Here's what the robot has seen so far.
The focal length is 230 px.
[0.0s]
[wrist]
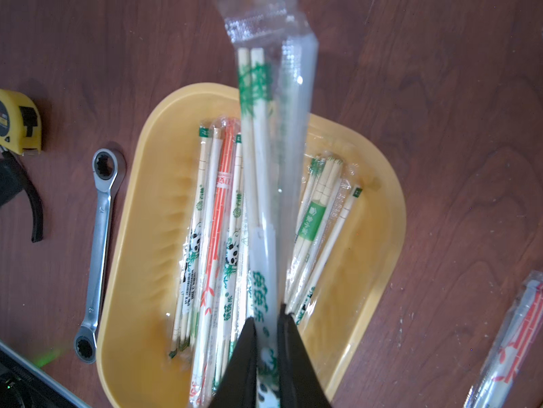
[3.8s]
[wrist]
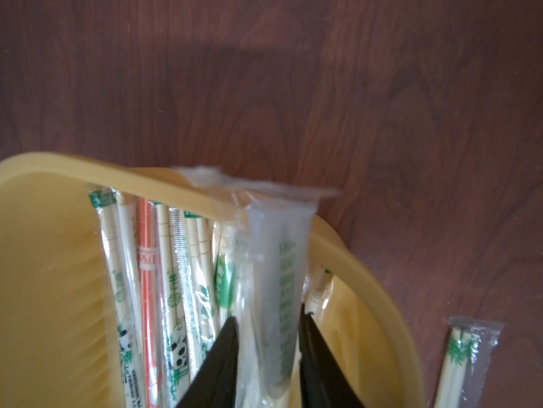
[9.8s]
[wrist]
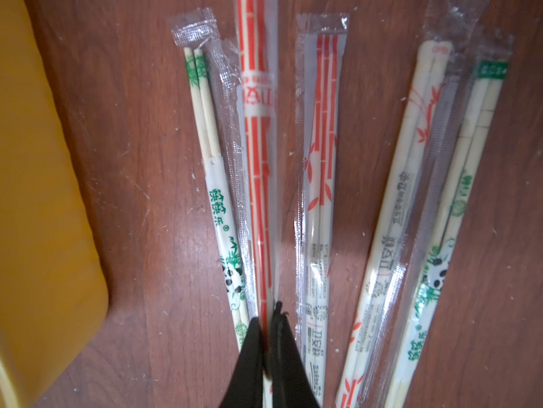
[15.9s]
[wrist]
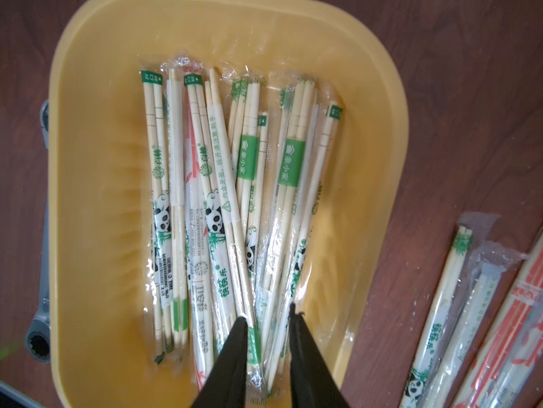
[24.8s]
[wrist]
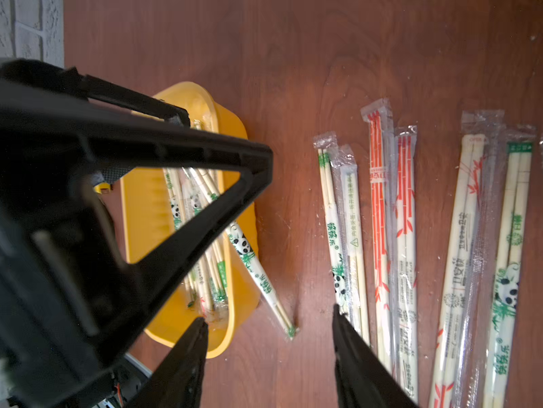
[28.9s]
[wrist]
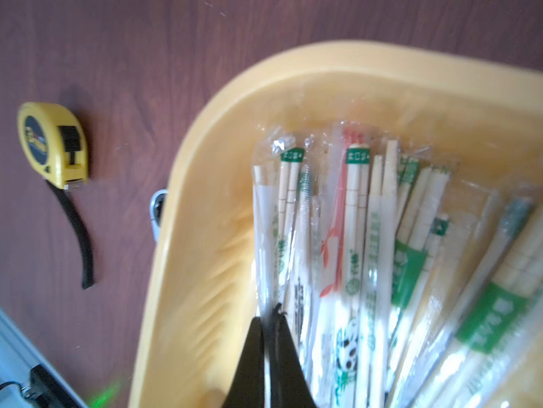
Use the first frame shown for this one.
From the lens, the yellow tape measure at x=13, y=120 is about 224 mm away.
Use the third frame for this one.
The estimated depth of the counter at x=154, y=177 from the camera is 127 mm.
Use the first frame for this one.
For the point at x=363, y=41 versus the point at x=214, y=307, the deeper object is the point at x=214, y=307.
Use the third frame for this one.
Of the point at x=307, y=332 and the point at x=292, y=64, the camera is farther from the point at x=307, y=332.
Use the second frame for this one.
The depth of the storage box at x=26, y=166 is 74 mm.
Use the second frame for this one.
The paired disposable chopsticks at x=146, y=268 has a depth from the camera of 121 mm.
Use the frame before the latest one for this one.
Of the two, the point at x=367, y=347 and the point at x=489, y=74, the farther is the point at x=489, y=74.
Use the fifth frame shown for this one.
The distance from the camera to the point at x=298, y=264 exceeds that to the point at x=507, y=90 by 80 mm.
